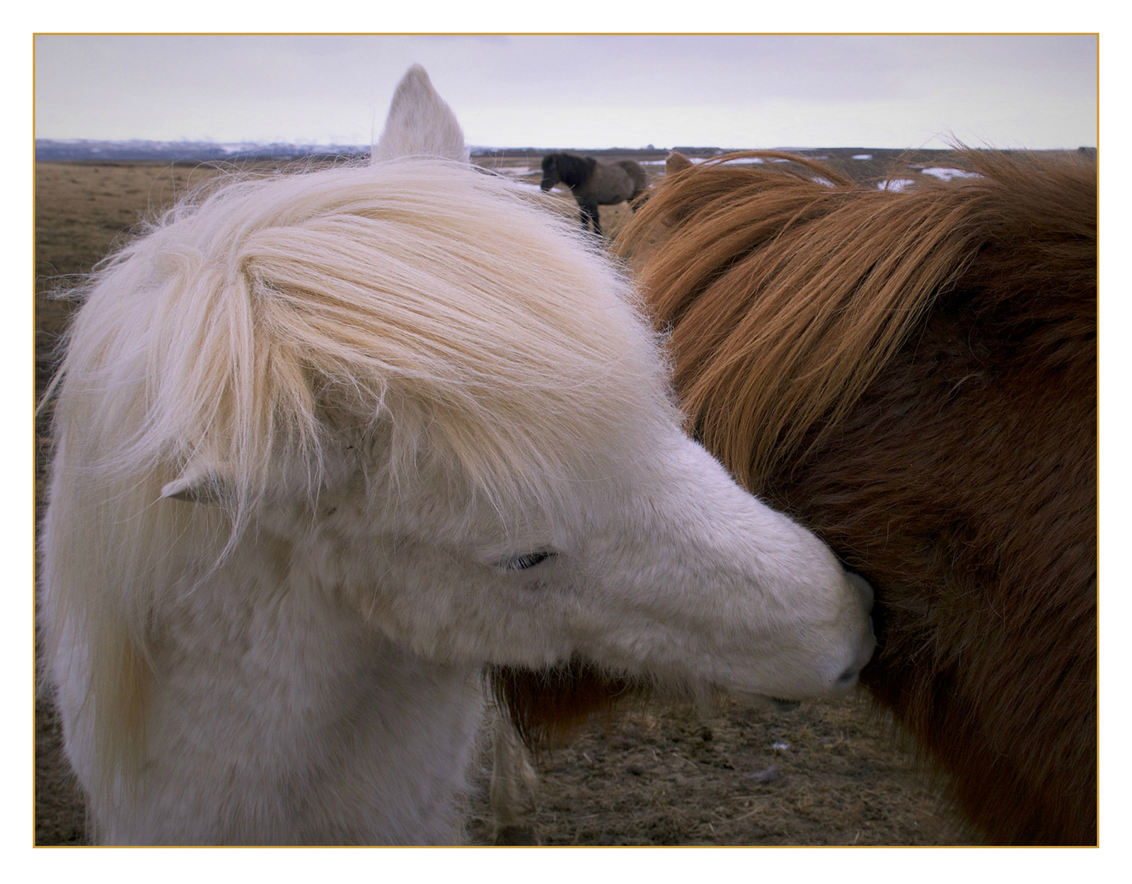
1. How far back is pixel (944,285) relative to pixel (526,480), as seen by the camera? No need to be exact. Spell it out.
fifteen centimetres
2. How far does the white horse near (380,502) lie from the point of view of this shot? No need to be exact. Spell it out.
sixty-eight centimetres
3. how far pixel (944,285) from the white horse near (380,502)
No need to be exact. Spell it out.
fifty-three centimetres
